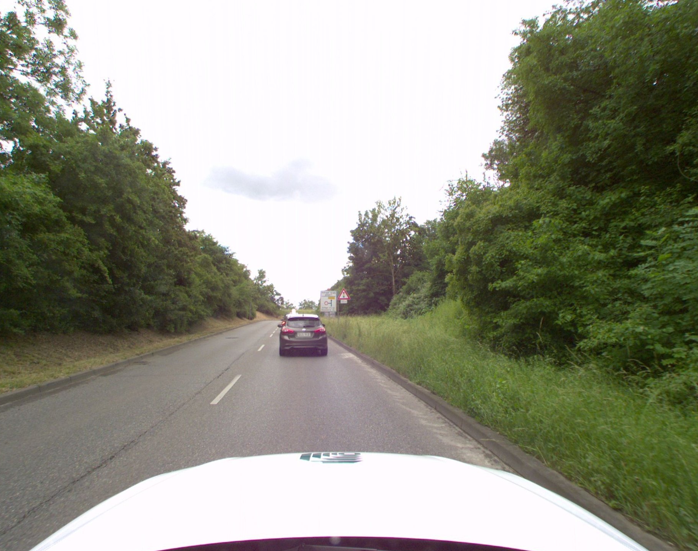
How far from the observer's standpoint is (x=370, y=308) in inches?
1711

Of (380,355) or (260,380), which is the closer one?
(260,380)

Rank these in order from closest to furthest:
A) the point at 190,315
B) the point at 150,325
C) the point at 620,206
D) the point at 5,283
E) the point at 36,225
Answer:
1. the point at 620,206
2. the point at 5,283
3. the point at 36,225
4. the point at 150,325
5. the point at 190,315

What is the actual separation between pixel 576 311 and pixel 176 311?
19.0 m

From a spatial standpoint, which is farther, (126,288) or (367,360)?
(126,288)

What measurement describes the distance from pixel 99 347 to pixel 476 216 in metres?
13.0

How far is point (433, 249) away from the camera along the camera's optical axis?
93.2 feet

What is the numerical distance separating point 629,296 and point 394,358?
4664mm

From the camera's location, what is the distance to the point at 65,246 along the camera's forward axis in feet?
33.1

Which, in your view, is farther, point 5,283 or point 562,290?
point 5,283

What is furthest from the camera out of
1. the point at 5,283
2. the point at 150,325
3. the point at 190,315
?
the point at 190,315

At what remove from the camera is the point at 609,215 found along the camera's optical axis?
25.9 ft

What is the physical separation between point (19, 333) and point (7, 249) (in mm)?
2855

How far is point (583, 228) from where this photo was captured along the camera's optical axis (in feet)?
27.9

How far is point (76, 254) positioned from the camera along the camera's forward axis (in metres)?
10.3

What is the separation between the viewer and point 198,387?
741 centimetres

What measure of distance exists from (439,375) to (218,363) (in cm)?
729

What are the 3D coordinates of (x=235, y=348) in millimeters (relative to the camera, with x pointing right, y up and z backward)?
(-4997, -3192, -15708)

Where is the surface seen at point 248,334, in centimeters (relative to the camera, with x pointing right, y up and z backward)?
(-711, -415, -2529)

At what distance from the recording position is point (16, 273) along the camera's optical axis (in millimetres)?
8565

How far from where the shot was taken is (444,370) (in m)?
6.45

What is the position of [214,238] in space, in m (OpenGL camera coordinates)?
(-14.42, 3.76, -39.23)

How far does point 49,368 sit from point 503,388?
10200 millimetres
